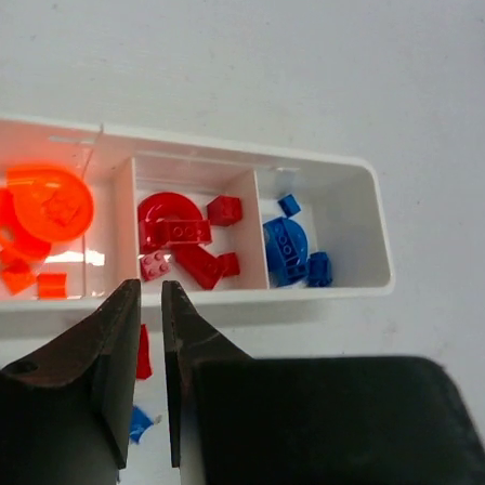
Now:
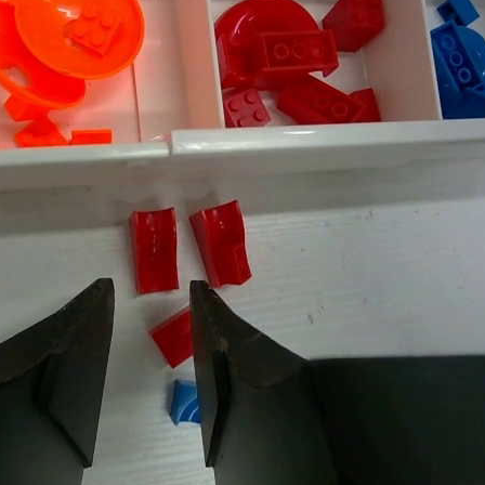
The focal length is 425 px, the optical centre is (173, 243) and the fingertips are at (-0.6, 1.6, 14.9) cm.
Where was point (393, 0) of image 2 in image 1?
[246, 203]
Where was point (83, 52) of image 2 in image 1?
[53, 223]
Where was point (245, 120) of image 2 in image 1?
[154, 270]
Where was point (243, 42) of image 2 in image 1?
[154, 223]
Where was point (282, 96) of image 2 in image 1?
[177, 255]
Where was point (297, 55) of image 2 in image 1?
[187, 234]
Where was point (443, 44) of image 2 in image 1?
[275, 230]
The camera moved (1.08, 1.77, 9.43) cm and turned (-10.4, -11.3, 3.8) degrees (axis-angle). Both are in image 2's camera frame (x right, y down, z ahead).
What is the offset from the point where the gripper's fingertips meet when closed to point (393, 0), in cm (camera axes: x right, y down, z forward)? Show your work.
Match in image 1: (246, 203)
Lens distortion: small
With the camera's turn undone = (246, 203) rotated by (10.4, 11.3, -3.8) degrees = (335, 110)
Shift in y = 110 − 0 = 110 px
Pixels from centre = 110 − 243 = -133 px
Depth = (focal length × move down − pixels from centre × move ahead) / shift = (425 × 1.77 − (-133) × 9.43) / 110 = (752.25 − (-1254.19)) / 110 = 2006.44 / 110 = 18.2 cm
Right of the camera ≈ 9.6 cm
Down from the camera ≈ -10.5 cm
Offset = (right, down, depth) − fingertips = (9.6, -10.5, 18.2) − (-0.6, 1.6, 14.9) = (10.2, -12.1, 3.3) cm
Would the fingertips close on that exact spot? no
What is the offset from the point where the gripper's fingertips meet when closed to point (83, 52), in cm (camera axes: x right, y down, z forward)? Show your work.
Match in image 1: (53, 223)
Lens distortion: small
With the camera's turn undone = (53, 223) rotated by (10.4, 11.3, -3.8) degrees = (135, 151)
Shift in y = 151 − 52 = 99 px
Pixels from centre = 151 − 243 = -92 px
Depth = (focal length × move down − pixels from centre × move ahead) / shift = (425 × 1.77 − (-92) × 9.43) / 99 = (752.25 − (-867.56)) / 99 = 1619.81 / 99 = 16.4 cm
Right of the camera = (x − centre x) × depth / focal length = (83 − 173) × 16.4 / 425 = -3.5 cm
Down from the camera = (y − centre y) × depth / focal length = (52 − 243) × 16.4 / 425 = -7.4 cm
Offset = (right, down, depth) − fingertips = (-3.5, -7.4, 16.4) − (-0.6, 1.6, 14.9) = (-2.9, -9.0, 1.5) cm
Would the fingertips close on that exact spot? no
